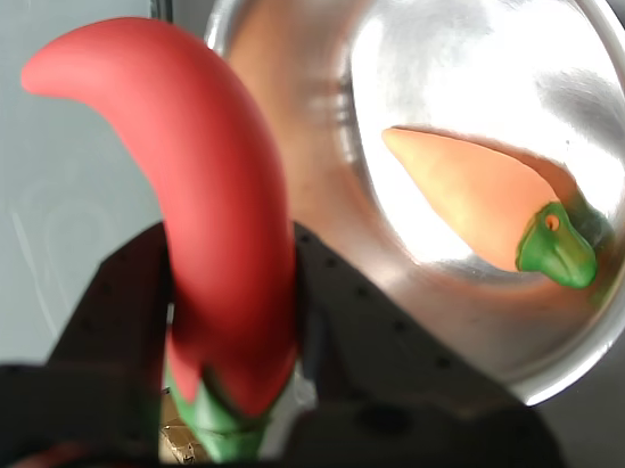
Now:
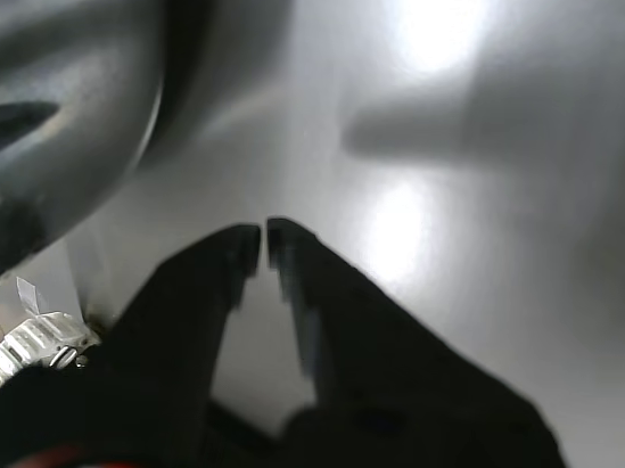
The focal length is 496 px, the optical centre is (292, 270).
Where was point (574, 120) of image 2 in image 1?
out of view
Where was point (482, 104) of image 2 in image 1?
out of view
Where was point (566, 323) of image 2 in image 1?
out of view
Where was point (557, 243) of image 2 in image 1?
out of view
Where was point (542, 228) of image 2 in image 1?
out of view
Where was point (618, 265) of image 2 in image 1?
out of view
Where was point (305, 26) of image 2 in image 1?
out of view
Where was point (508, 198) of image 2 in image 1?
out of view
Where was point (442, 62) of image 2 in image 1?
out of view
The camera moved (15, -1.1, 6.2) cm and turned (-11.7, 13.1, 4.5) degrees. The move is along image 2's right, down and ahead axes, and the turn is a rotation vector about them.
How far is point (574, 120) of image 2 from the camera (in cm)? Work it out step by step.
Match in image 1: out of view, so can't triangulate
Depth by eye ≈ 9.6 cm
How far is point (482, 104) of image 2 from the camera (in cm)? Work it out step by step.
Match in image 1: out of view, so can't triangulate
Depth by eye ≈ 10.8 cm
